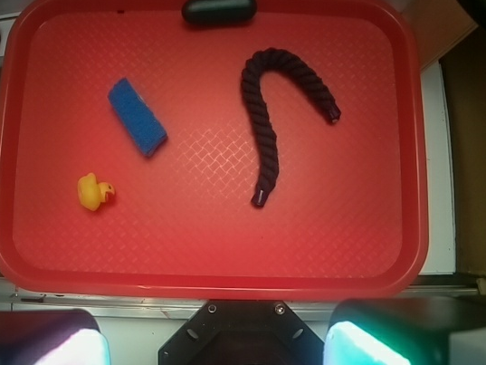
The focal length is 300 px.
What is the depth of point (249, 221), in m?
0.283
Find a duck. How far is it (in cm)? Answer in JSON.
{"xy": [93, 191], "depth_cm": 26.2}
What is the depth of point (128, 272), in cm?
28.2
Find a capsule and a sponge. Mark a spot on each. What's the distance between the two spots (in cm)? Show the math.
Capsule: at (219, 9), depth ≈ 28.2 cm
Sponge: at (138, 116), depth ≈ 26.9 cm
Offset in the image plane ≈ 13.5 cm
Depth offset = 28.2 - 26.9 = 1.3 cm
Distance = √(offset in the image plane² + depth offset²) = √(13.5² + 1.3²) = 13.6 cm
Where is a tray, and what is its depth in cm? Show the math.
Location: (204, 268)
Edges: (207, 29), (207, 297)
Size in the image = 297 - 29 = 268 px
True size ≈ 26.4 cm
Distance from the camera = focal length · true size / size in the image = 300 · 26.4 / 268 = 29.6 cm
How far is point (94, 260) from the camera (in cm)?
28.3
